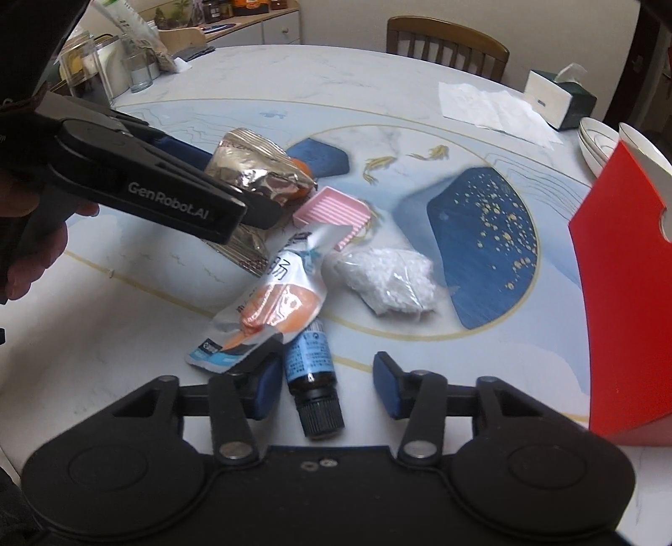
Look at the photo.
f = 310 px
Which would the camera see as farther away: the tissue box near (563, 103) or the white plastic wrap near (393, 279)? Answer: the tissue box
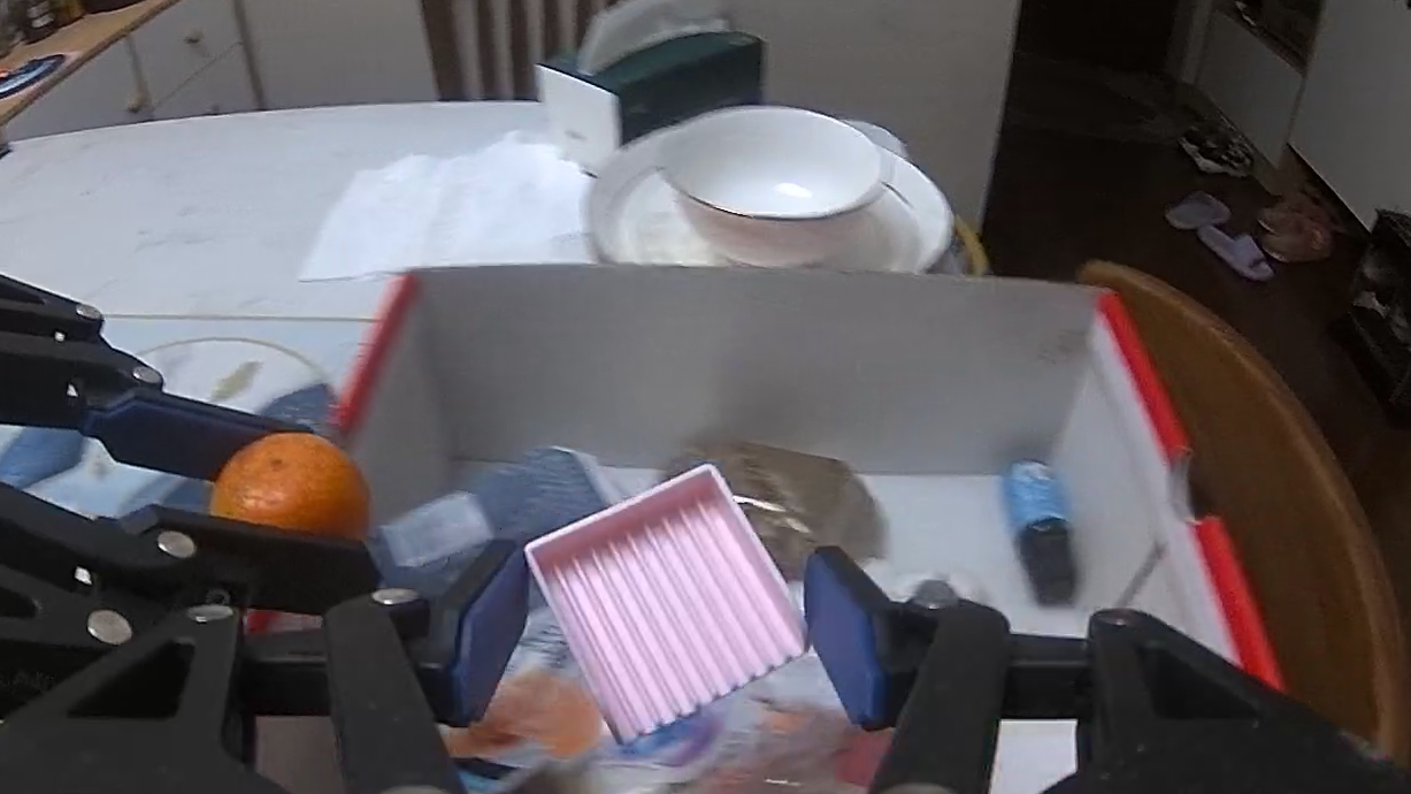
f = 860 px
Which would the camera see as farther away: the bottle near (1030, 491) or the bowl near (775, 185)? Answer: the bowl
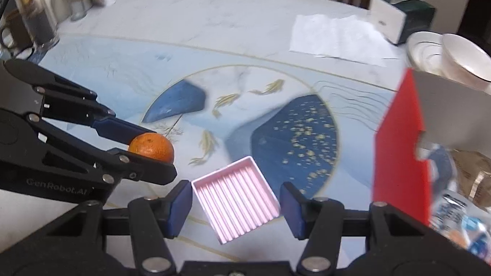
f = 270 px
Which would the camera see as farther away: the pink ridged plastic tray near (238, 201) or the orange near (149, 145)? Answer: the orange
